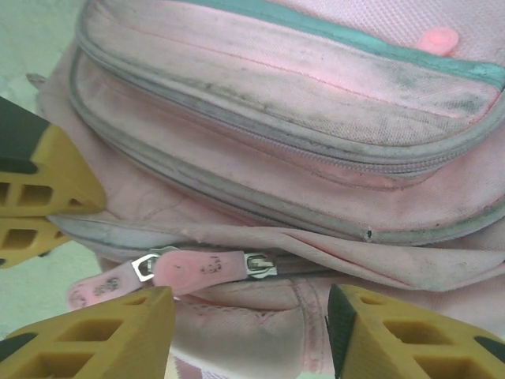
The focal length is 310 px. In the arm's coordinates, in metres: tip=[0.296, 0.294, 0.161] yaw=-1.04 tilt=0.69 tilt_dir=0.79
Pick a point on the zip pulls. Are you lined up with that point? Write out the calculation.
Zip pulls: pixel (197, 268)
Spot straight below the gripper: (263, 291)
Error right in the picture: about -0.020 m
Error up in the picture: about 0.009 m
Picture right, in the arm's axes = (cos(yaw), sin(yaw)) = (cos(-1.04), sin(-1.04)) = (0.506, -0.862)
Picture up, in the arm's axes = (-sin(yaw), cos(yaw)) = (0.862, 0.506)
Move = error right * picture right + error up * picture up = -0.020 * (0.506, -0.862) + 0.009 * (0.862, 0.506) = (-0.002, 0.022) m
New position = tip + move = (0.296, 0.294) + (-0.002, 0.022) = (0.294, 0.316) m
Distance to move = sqrt((-0.002)^2 + 0.022^2) = 0.022 m
Lined up (within 0.02 m)? 0.022 >= 0.02, so no
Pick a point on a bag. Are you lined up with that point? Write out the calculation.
Bag: pixel (276, 119)
Spot straight below the gripper: (263, 291)
Error right in the picture: about 0.007 m
Error up in the picture: about 0.065 m
Picture right, in the arm's axes = (cos(yaw), sin(yaw)) = (cos(-1.04), sin(-1.04)) = (0.506, -0.862)
Picture up, in the arm's axes = (-sin(yaw), cos(yaw)) = (0.862, 0.506)
Move = error right * picture right + error up * picture up = 0.007 * (0.506, -0.862) + 0.065 * (0.862, 0.506) = (0.060, 0.027) m
New position = tip + move = (0.296, 0.294) + (0.060, 0.027) = (0.356, 0.321) m
Distance to move = sqrt(0.060^2 + 0.027^2) = 0.066 m
Lined up (within 0.02 m)? 0.066 >= 0.02, so no
